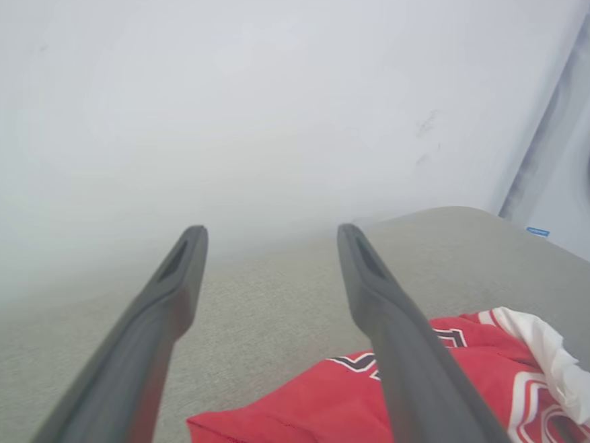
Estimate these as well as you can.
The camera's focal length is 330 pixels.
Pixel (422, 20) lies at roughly 649 millimetres from the camera.
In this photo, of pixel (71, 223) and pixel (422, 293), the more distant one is pixel (71, 223).
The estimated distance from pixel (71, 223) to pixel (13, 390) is 281 millimetres.
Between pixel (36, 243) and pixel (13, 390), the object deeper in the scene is pixel (36, 243).
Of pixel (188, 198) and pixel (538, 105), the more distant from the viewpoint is pixel (538, 105).
